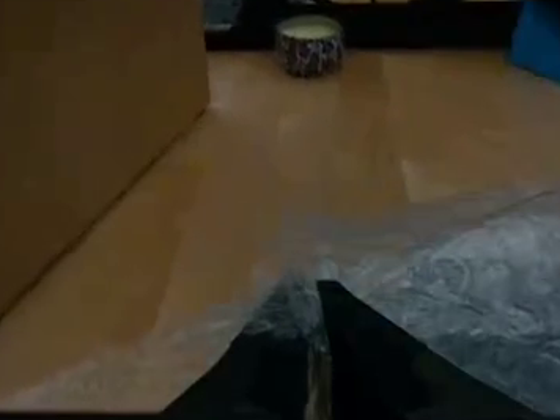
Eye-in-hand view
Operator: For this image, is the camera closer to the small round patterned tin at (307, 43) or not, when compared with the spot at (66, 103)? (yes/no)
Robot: No
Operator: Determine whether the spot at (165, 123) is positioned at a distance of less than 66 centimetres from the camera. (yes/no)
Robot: Yes
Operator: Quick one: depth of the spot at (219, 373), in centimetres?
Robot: 6.5 centimetres
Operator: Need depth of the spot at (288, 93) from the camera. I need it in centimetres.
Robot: 43.2 centimetres
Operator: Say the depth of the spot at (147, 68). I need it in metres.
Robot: 0.325 metres
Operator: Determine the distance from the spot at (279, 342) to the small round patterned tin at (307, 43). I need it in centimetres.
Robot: 39.7 centimetres
